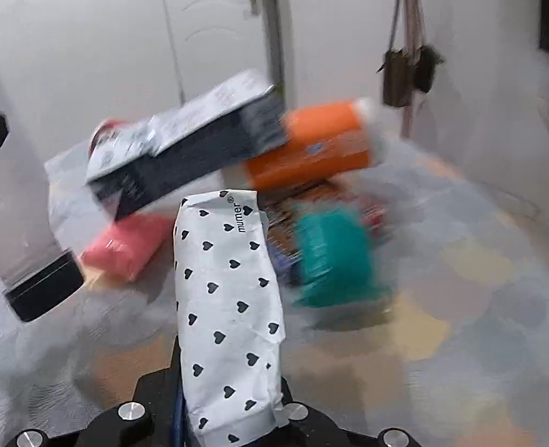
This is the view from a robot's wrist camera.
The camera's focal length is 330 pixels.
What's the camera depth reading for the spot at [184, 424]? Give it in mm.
72 mm, roughly.
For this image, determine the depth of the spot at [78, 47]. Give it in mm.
I'd say 1377 mm.
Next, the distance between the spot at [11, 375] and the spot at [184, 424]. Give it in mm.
Best guess: 148 mm.
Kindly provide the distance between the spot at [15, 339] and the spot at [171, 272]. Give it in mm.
Best guess: 116 mm.
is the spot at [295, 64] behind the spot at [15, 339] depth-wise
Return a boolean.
True
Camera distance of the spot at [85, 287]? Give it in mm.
Close to 190 mm.
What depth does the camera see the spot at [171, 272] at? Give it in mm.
Around 201 mm.
